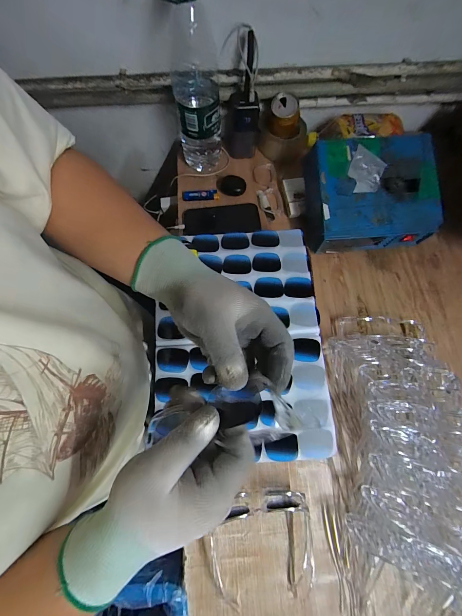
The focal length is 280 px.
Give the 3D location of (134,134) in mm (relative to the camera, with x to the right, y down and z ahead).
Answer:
(-245, -441, 721)

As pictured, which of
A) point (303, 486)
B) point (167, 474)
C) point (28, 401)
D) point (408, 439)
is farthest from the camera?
point (303, 486)

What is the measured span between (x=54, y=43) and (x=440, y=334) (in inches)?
38.32

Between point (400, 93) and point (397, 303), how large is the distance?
49.3 centimetres

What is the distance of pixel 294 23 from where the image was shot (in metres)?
0.60

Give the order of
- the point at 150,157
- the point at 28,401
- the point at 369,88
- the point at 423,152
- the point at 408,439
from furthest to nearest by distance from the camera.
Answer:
the point at 150,157, the point at 369,88, the point at 423,152, the point at 408,439, the point at 28,401

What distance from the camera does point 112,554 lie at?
0.631ft

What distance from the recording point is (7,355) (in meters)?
0.21

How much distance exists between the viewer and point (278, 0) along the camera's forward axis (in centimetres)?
54.8

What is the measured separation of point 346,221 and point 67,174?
45.9 centimetres

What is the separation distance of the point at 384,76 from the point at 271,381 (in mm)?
747

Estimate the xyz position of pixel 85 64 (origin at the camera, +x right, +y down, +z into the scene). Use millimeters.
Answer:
(-318, -532, 620)

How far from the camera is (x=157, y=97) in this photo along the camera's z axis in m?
0.60

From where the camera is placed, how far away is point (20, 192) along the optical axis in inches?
9.62

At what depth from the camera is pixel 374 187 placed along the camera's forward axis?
1.797 ft

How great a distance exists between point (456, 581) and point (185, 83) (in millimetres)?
925

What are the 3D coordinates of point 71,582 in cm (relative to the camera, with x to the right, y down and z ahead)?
(-10.9, 18.7, 19.4)

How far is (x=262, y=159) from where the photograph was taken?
708mm

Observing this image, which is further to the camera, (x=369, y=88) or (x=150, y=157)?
(x=150, y=157)

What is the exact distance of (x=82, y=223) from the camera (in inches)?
11.74

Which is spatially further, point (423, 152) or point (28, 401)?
point (423, 152)

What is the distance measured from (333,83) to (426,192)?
322 mm

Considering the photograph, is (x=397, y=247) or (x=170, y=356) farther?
(x=397, y=247)
